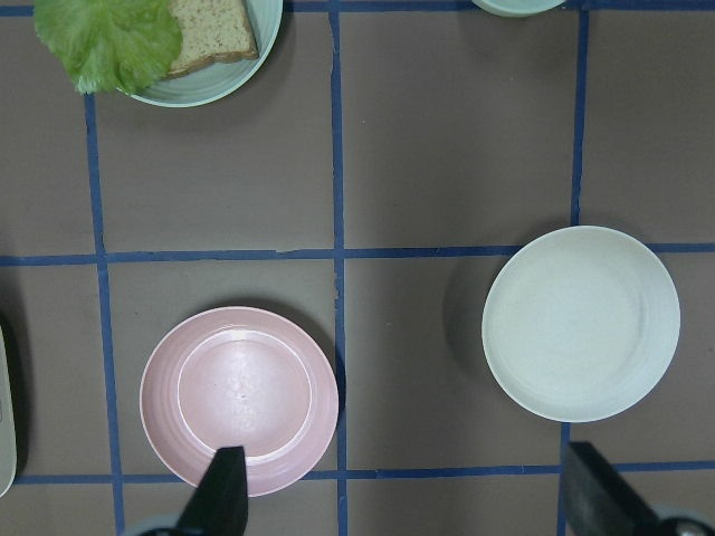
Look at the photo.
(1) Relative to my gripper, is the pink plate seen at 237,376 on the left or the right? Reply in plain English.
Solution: left
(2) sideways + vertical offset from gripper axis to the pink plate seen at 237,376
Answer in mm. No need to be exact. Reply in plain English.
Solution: The gripper should go 145 mm to the left and 99 mm down.
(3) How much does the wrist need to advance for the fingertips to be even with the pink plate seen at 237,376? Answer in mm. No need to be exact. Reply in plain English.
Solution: 377 mm more.
